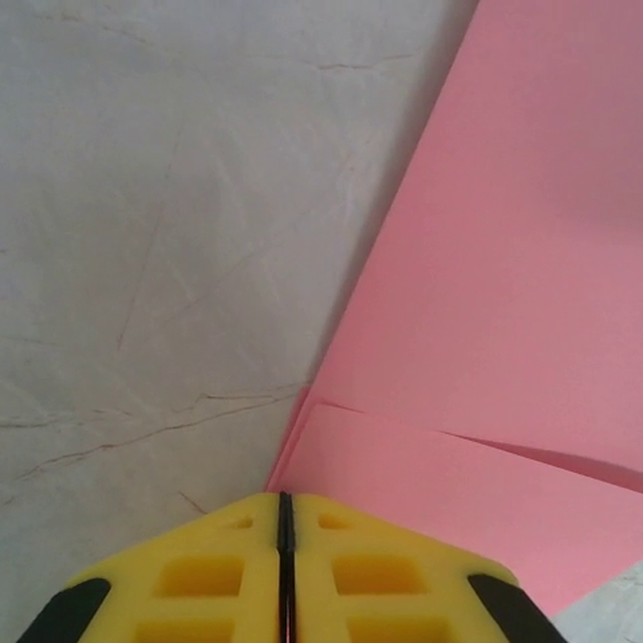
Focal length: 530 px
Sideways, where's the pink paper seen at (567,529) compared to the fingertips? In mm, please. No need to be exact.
right: 62
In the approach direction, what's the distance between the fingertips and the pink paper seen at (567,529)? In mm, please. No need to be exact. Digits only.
14
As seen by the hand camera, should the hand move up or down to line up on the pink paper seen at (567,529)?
down
